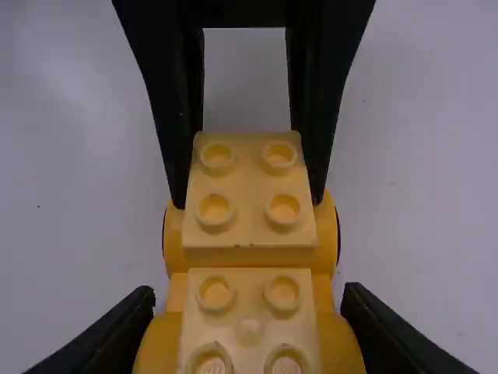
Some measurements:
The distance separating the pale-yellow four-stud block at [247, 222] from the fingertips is 1.2 inches.
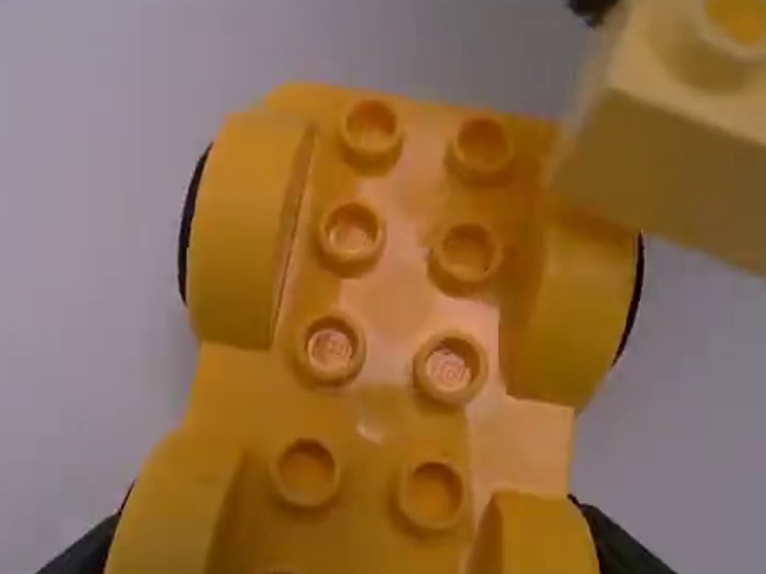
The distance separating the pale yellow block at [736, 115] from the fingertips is 2.8 inches.
